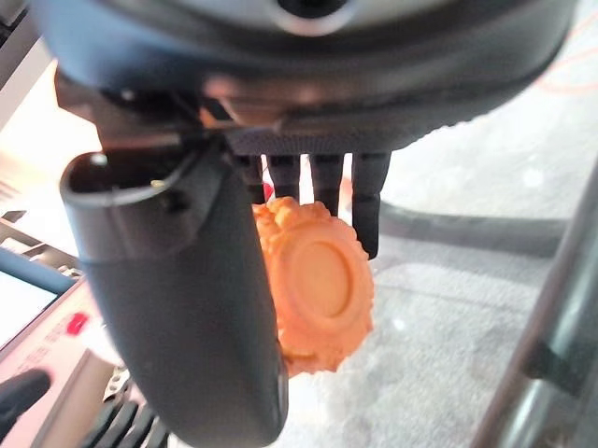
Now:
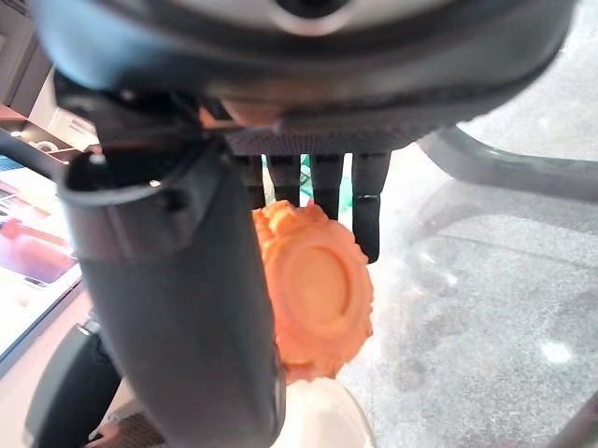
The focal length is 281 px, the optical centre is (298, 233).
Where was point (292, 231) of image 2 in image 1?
moved
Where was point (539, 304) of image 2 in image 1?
[458, 344]
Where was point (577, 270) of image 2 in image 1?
[482, 309]
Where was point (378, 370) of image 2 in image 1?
[327, 434]
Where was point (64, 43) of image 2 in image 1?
on the gripper
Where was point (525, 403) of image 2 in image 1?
[461, 447]
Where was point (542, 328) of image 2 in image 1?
[463, 367]
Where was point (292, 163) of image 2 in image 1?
on the gripper
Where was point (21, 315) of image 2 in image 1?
out of view
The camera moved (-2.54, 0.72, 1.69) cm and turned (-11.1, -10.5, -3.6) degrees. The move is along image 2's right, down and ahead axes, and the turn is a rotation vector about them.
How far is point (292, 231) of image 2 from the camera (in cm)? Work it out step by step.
Match in image 1: it moved, so can't triangulate
Depth by eye ~ 9.8 cm
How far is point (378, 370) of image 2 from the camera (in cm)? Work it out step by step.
Match in image 1: (327, 434)
Lens distortion: small
Without the rotation = (327, 434) rotated by (11.1, 10.5, 3.6) degrees = (364, 368)
Parallax in x = 364 - 378 = -14 px
Pixels from centre = 364 - 298 = 66 px
Depth = (focal length * move right - pixels from centre * move ahead) / parallax = (281 * (-2.54) - 66 * 1.69) / (-14) = (-713.74 - 111.54) / (-14) = -825.28 / (-14) = 58.9 cm
